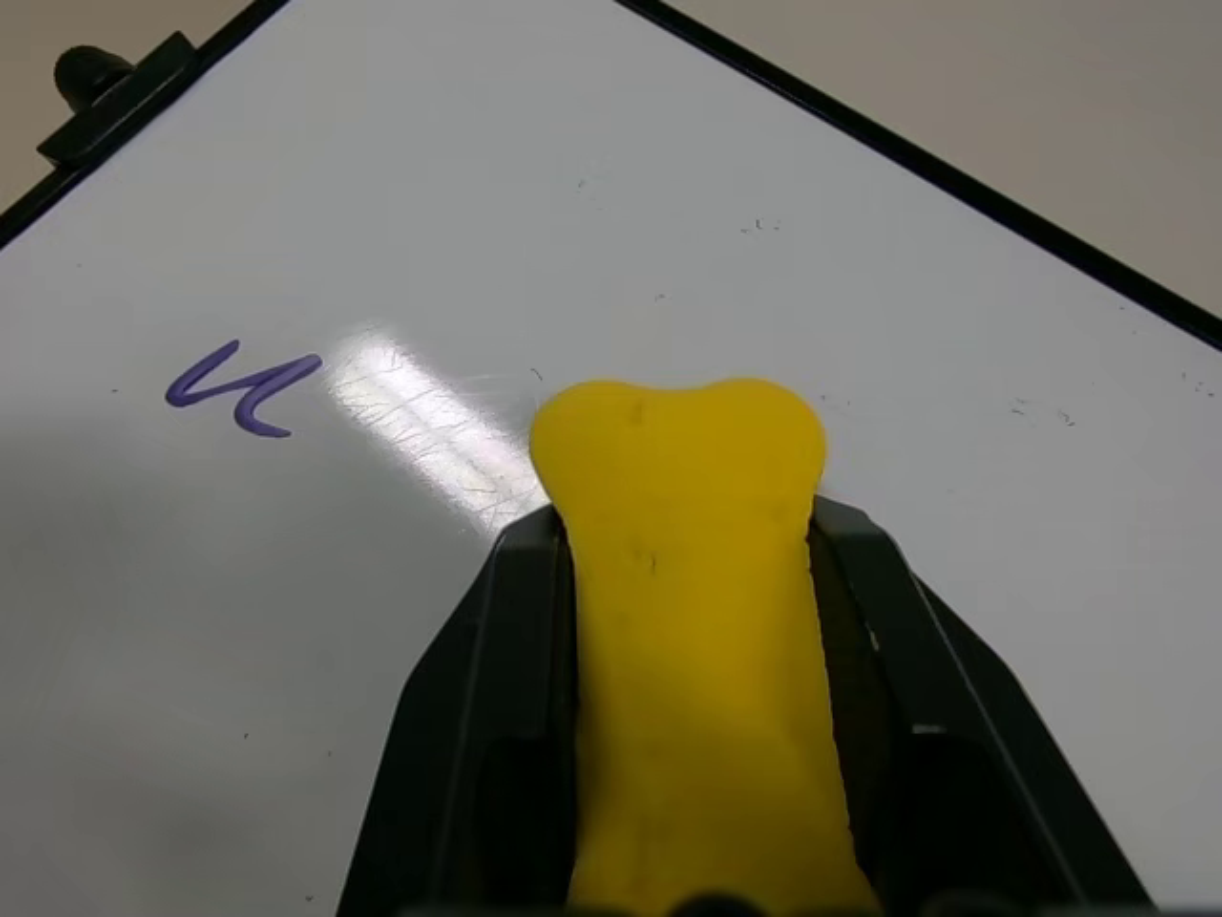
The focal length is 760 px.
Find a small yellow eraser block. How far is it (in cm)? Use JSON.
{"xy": [711, 791], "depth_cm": 7.1}
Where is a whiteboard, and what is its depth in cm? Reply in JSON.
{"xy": [489, 205], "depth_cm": 12.4}
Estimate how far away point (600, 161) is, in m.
0.126
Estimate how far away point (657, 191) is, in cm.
12.4
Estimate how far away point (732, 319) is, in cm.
11.7
